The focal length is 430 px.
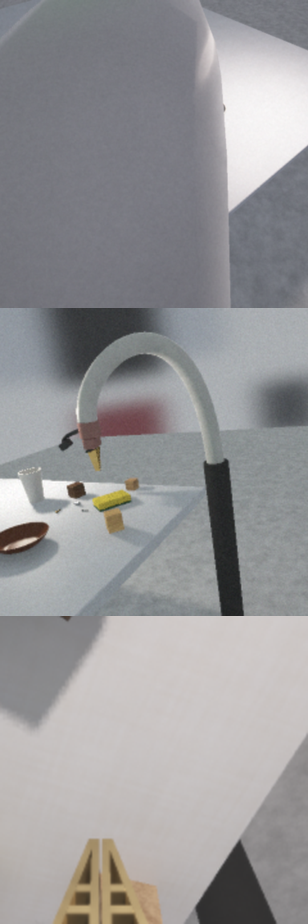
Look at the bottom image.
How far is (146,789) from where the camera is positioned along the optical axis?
0.653ft

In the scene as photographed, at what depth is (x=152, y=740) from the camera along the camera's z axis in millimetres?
186

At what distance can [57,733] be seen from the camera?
0.178m

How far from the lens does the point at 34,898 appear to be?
229 millimetres

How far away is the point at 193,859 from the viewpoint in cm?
22.6

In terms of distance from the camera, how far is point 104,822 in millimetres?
207
